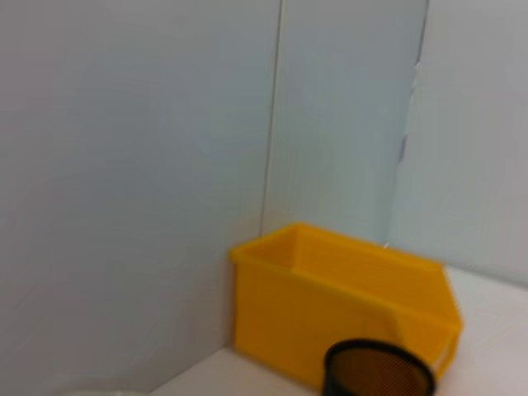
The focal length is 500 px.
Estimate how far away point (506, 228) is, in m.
0.816
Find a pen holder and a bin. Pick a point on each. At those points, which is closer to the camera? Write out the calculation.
Pen holder: at (378, 374), depth ≈ 41.9 cm
Bin: at (346, 304), depth ≈ 46.6 cm
Comparison: 41.9 < 46.6
Answer: pen holder
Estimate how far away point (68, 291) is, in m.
0.384
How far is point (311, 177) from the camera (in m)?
0.655
